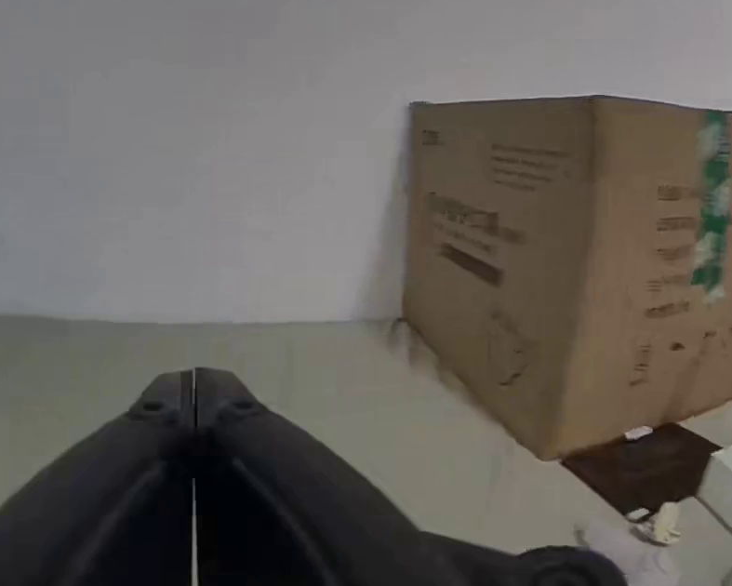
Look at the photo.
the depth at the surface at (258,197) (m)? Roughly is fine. Approx. 1.11 metres
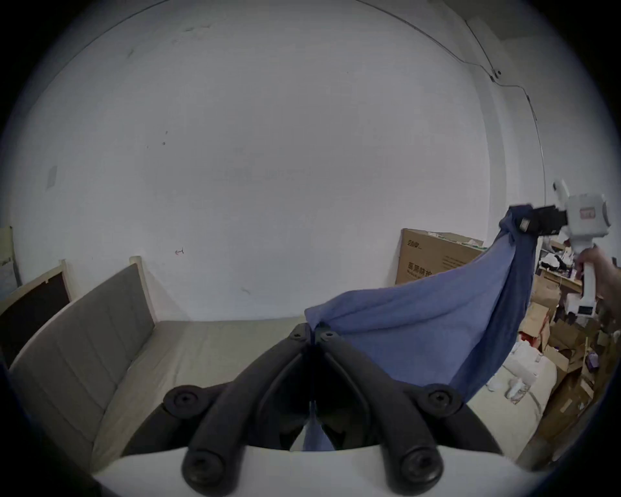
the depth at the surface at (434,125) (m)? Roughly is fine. Approx. 0.93 metres
